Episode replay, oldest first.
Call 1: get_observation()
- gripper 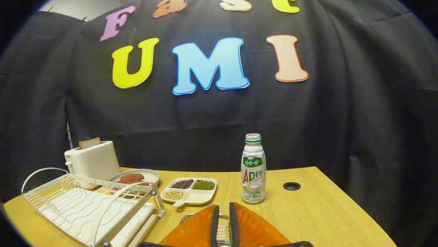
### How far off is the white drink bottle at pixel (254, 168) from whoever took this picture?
~35.0 centimeters

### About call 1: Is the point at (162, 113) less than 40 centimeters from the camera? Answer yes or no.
no

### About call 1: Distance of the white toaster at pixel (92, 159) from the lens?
~45.4 centimeters

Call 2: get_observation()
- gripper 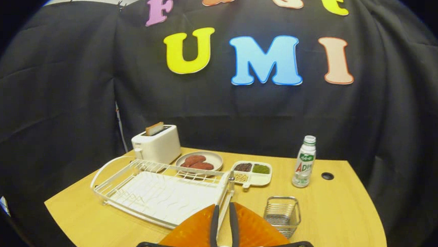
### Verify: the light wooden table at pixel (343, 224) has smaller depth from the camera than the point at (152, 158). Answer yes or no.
yes

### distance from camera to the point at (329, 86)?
~66.4 centimeters

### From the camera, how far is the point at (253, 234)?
~7.8 centimeters

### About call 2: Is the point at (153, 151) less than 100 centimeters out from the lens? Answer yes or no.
yes

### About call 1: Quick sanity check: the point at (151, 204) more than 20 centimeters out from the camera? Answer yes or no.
yes

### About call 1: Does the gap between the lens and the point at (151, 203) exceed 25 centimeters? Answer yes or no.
yes

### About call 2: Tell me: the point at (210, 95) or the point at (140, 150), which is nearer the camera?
the point at (140, 150)

